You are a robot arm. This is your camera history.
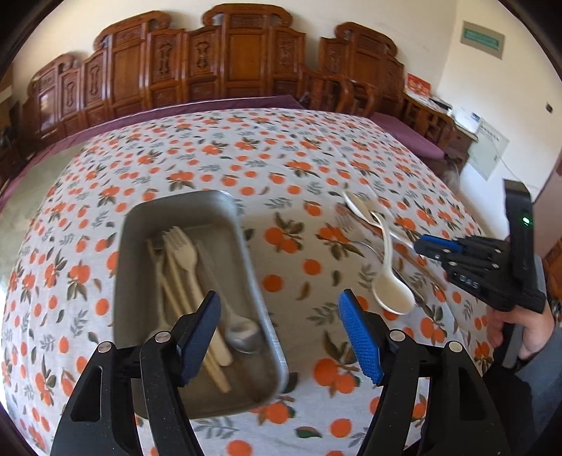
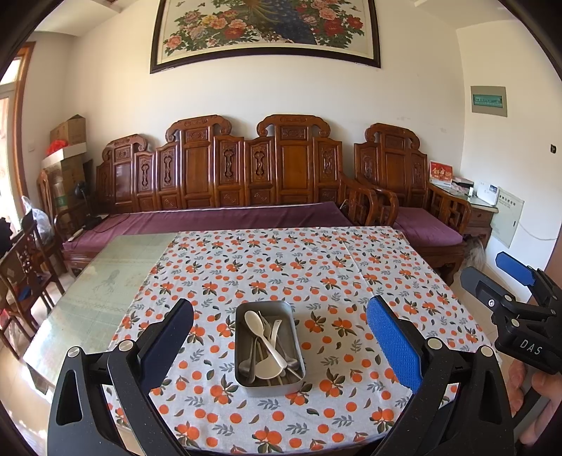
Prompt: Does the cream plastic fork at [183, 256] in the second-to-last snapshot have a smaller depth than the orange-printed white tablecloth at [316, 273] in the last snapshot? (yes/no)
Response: Yes.

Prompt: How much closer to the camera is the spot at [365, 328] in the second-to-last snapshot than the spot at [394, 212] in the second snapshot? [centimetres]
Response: 92 centimeters.

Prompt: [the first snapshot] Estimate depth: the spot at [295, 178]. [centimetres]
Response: 35 centimeters.

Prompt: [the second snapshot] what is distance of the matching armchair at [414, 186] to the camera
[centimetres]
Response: 151 centimeters.

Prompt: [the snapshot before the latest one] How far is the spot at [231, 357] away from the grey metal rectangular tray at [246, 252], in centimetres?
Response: 10 centimeters.

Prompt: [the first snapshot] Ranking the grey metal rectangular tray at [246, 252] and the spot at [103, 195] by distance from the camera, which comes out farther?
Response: The spot at [103, 195].

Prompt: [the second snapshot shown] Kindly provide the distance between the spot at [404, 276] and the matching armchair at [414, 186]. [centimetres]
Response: 127 centimeters.

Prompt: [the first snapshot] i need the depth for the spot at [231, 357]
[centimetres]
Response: 17 centimeters.

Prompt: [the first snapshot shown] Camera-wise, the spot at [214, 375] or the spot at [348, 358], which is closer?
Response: The spot at [214, 375].

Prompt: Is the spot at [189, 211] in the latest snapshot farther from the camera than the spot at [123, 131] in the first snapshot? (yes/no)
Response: Yes.

